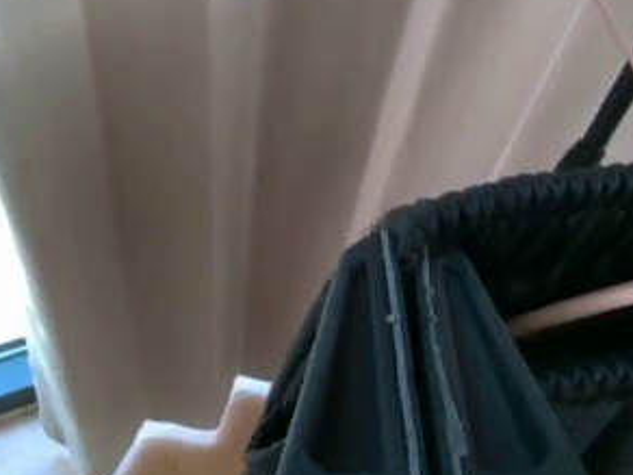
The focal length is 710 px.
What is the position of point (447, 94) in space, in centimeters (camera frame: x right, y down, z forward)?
(16.4, -17.8, 89.2)

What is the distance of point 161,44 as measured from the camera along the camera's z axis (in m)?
0.62

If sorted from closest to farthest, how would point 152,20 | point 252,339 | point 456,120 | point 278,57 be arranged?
point 152,20 → point 278,57 → point 456,120 → point 252,339

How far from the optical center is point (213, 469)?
1.18 m

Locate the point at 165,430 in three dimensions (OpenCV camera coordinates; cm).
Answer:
(-25.7, 33.1, 120.0)

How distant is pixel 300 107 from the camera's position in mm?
791

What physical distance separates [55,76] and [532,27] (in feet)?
1.71

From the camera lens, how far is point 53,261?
2.364 ft

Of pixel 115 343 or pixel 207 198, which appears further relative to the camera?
pixel 115 343

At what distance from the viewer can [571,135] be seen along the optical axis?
1.04 meters

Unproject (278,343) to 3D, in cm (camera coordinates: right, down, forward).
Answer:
(-6.2, 17.5, 115.6)

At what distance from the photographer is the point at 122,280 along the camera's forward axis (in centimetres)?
87.8

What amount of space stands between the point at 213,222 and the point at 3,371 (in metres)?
0.59

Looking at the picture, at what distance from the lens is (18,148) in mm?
604

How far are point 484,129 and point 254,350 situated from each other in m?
0.53

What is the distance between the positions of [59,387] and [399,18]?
575 millimetres

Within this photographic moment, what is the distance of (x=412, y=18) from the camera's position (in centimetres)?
69.8

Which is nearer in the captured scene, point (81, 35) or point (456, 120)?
point (81, 35)

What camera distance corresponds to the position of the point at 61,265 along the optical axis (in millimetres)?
737

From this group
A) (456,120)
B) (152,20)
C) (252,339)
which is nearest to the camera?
(152,20)

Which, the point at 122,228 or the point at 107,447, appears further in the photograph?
the point at 107,447

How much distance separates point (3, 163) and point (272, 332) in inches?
24.17

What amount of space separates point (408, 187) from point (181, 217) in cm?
35.9
